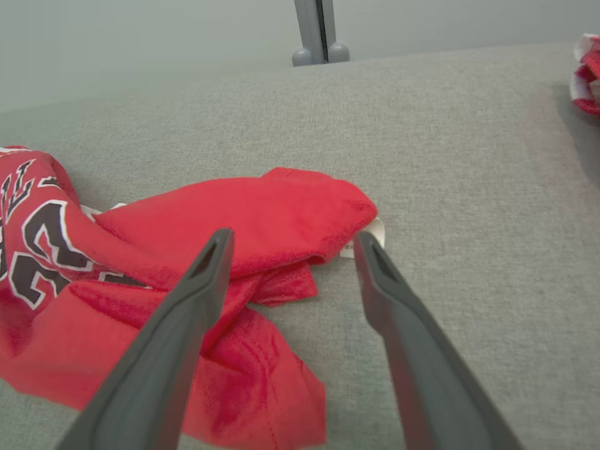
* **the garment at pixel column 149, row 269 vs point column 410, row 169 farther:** Point column 410, row 169
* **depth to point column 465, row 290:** 156mm
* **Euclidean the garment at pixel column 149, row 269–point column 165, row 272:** 8mm
